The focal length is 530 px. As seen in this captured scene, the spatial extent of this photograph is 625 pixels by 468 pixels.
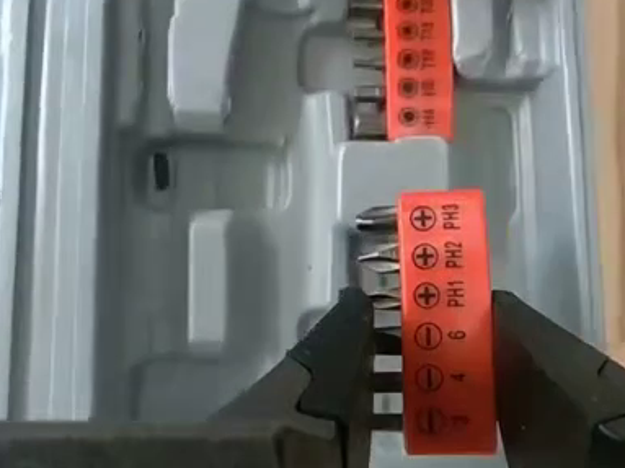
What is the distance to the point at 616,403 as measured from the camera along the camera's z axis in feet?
0.192

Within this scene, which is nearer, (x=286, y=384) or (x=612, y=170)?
(x=286, y=384)

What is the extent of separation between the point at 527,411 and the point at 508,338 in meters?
0.012

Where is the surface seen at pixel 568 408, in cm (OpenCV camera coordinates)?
(3.1, 2.1, 6.1)

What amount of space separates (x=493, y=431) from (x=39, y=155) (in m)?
0.109

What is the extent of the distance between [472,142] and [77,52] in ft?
0.316

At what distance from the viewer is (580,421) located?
5.9 centimetres

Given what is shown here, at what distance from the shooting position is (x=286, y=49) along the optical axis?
0.463 feet

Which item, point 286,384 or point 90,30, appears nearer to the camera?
point 286,384

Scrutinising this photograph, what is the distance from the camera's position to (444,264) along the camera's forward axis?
3.83 inches

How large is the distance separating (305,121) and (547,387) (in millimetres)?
92

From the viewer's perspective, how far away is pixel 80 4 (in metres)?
0.127

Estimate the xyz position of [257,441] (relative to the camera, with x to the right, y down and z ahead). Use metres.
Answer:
(-0.004, 0.014, 0.036)

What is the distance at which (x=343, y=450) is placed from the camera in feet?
0.210

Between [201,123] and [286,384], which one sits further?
[201,123]

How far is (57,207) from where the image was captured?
121 millimetres

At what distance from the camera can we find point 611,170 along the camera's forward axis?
0.145 meters

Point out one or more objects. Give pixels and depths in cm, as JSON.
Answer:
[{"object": "orange bit holder", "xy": [443, 325], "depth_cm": 9.4}]
